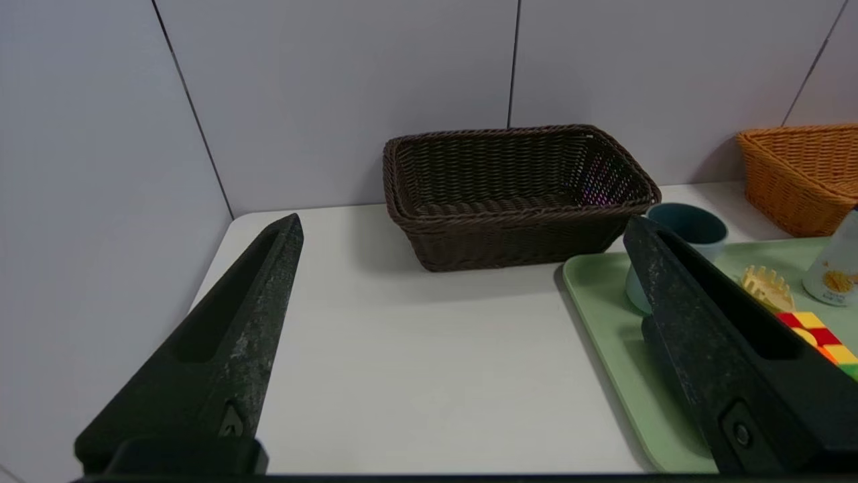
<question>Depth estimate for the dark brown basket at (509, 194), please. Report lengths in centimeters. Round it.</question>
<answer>Estimated at 62 centimeters.</answer>
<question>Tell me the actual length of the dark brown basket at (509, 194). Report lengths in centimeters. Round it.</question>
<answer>It's 29 centimeters long.</answer>
